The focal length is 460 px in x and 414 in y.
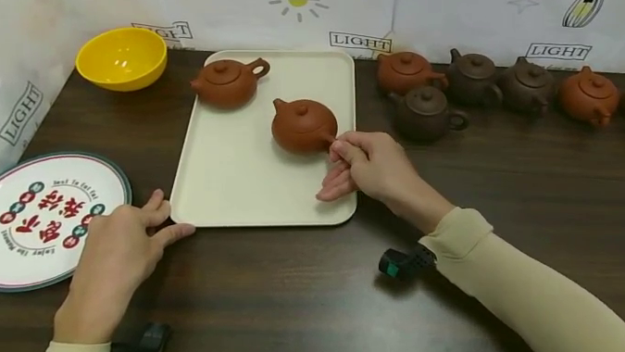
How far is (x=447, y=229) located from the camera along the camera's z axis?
1.381ft

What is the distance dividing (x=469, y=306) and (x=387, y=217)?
0.463 ft

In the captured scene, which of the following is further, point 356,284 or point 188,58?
point 188,58

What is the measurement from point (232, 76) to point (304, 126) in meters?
0.146

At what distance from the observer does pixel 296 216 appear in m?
0.550

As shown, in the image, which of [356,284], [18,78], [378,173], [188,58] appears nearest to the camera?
[378,173]

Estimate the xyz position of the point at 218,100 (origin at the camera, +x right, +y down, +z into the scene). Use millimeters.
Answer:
(-124, -113, 628)

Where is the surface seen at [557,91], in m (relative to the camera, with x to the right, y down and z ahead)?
(0.338, -0.127, 0.580)

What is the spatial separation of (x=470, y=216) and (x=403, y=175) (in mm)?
80

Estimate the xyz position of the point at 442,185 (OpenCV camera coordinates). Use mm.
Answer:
(166, 14, 565)

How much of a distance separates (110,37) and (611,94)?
702mm

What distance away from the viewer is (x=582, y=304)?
0.354m

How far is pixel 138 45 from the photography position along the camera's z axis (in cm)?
68.6

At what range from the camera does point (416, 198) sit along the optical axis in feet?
1.468

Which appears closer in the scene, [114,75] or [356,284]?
[356,284]

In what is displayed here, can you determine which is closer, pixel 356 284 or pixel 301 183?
pixel 356 284

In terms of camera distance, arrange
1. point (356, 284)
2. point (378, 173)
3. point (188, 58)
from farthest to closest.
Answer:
point (188, 58), point (356, 284), point (378, 173)

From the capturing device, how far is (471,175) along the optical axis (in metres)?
0.570

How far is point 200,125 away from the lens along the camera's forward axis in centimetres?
63.7

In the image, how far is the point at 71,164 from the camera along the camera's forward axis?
2.070 ft

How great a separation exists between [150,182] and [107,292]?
8.31 inches

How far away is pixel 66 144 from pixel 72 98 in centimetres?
8.8

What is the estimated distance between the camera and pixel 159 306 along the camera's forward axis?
52.6cm
